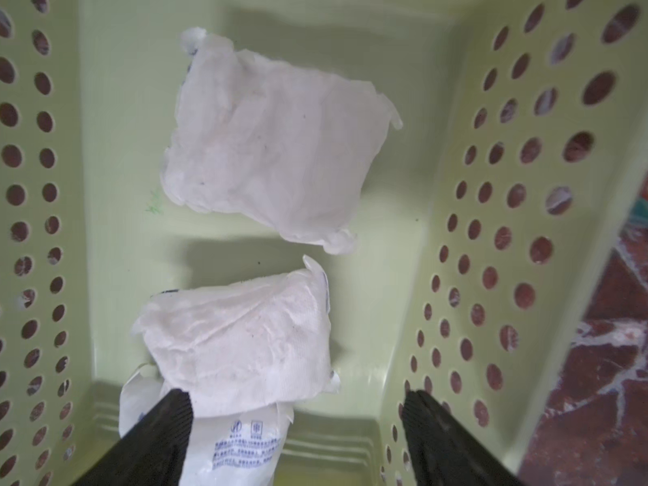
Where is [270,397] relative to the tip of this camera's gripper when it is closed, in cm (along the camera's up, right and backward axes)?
(-2.4, -1.9, -4.5)

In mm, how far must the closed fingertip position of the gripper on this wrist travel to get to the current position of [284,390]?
52

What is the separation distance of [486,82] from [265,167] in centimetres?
10.5

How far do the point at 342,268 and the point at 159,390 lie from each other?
0.122m

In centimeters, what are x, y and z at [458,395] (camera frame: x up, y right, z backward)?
(-6.4, 6.0, -13.0)

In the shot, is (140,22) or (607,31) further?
(140,22)

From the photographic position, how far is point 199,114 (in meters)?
0.107

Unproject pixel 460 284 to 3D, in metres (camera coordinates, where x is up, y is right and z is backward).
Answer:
(-0.018, 0.063, -0.136)

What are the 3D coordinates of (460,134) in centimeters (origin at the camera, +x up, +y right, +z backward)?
(5.0, 6.7, -14.4)

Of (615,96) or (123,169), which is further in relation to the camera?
(123,169)

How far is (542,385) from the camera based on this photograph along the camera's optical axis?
96 millimetres

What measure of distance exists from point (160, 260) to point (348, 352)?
126 mm

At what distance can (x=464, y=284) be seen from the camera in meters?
0.134

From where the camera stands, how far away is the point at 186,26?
0.125 metres

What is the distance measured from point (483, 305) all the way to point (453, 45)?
11.5 cm

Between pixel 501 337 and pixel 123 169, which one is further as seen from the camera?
pixel 123 169

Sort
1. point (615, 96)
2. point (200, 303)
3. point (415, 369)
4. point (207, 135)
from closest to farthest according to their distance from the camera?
point (615, 96) → point (207, 135) → point (200, 303) → point (415, 369)

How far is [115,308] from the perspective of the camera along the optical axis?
0.154 metres

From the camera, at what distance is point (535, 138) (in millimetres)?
108

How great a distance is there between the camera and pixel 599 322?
0.189 m

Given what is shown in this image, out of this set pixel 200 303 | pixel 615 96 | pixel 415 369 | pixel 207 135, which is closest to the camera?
pixel 615 96

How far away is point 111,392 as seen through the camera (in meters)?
0.166

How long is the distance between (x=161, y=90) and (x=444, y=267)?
166 mm

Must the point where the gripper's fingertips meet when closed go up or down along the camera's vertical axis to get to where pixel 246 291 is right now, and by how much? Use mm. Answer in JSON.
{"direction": "up", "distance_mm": 28}

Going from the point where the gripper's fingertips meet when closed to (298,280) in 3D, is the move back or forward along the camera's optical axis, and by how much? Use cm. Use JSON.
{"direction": "forward", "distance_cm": 4.5}

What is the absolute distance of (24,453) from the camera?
122 mm

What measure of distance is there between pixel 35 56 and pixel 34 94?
0.015 metres
